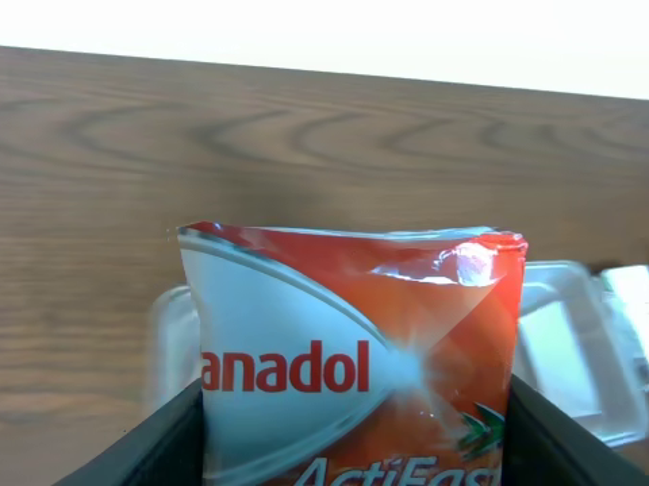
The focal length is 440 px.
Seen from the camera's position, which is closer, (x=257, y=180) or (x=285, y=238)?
(x=285, y=238)

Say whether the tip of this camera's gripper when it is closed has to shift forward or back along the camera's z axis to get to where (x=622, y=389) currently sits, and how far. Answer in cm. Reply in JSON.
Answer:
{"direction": "forward", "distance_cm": 20.0}

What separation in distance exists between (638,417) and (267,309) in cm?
32.0

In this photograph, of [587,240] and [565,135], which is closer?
[587,240]

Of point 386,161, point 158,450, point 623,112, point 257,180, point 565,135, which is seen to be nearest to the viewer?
point 158,450

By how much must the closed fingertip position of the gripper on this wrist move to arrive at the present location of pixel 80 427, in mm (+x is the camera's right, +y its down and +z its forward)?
(-169, 91, 208)

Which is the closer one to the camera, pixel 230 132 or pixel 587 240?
pixel 230 132

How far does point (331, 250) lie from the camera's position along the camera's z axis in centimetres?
8.0

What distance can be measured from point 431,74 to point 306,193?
0.810ft

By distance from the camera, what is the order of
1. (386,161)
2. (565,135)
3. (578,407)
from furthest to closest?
(565,135), (386,161), (578,407)

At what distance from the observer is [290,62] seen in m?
0.495

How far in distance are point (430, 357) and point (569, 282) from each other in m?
0.308

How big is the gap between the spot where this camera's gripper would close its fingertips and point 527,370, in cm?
34.3

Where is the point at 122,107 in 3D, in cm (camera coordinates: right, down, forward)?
(-19.4, -13.1, 42.9)

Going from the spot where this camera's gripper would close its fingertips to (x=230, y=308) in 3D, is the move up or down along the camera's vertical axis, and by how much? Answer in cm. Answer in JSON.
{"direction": "up", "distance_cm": 2.2}

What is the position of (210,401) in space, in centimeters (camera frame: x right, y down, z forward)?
(-2.0, 2.8, 7.9)

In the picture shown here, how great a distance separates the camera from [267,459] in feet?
0.253

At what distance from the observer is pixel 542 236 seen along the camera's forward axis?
18.59 inches

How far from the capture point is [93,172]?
0.393 meters

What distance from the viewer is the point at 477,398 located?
3.06 inches

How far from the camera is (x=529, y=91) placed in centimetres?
58.7

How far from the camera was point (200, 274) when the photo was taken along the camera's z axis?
0.080 m

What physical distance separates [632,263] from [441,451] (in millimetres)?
525

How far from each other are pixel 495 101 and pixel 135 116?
42.8 cm

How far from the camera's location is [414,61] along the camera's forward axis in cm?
51.8

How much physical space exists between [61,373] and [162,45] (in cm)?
32.5

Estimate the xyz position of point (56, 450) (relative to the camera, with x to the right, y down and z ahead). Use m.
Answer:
(-0.176, 0.137, 0.295)
